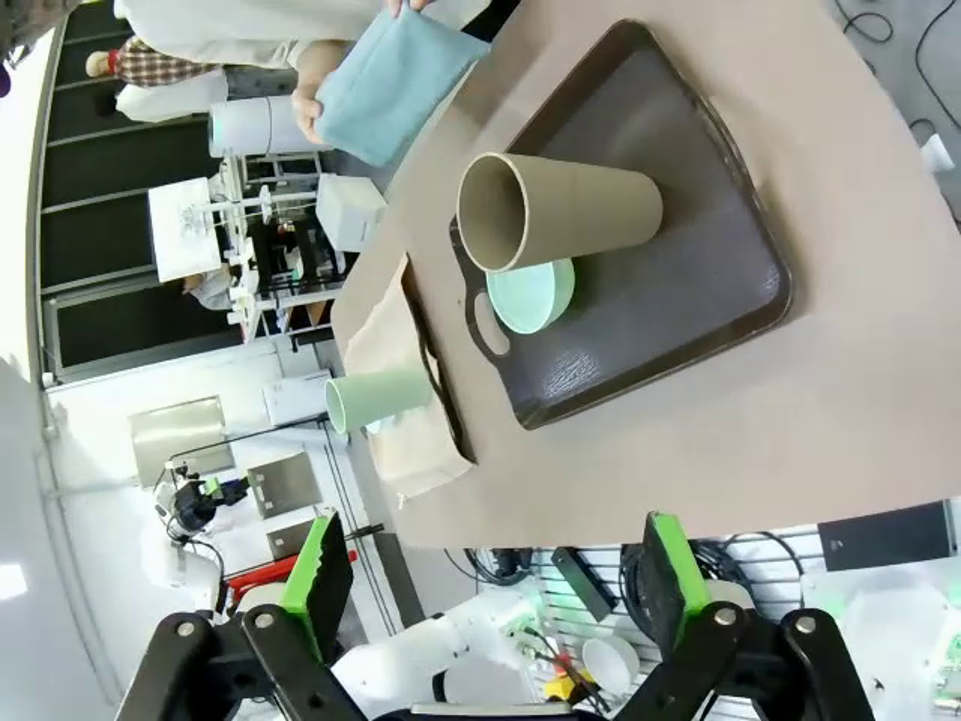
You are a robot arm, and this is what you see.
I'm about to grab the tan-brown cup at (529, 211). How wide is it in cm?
Something like 7.1 centimetres.
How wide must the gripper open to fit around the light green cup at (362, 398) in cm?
Just about 6.8 centimetres.
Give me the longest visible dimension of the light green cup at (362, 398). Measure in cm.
About 16.3 centimetres.
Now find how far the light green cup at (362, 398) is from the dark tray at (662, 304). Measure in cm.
Just about 48.1 centimetres.
